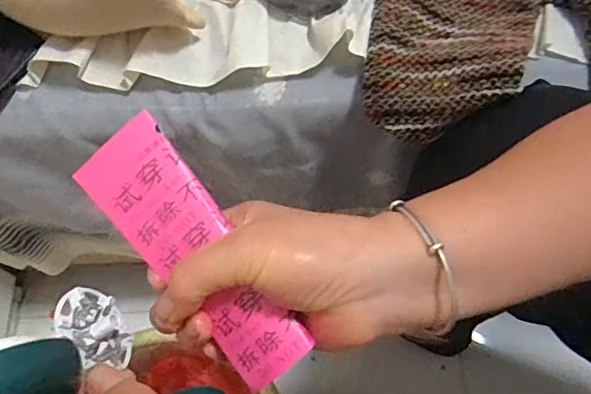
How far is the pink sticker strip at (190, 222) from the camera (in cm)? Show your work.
Opposite edges: (108, 142), (296, 365)
Actual span: about 14.3 cm
Span in the image = sqrt((296 - 108)^2 + (365 - 142)^2) = 292 px
Focal length: about 550 px
Depth = focal length * actual span / span in the image = 550 * 14.3 / 292 = 26.9 cm
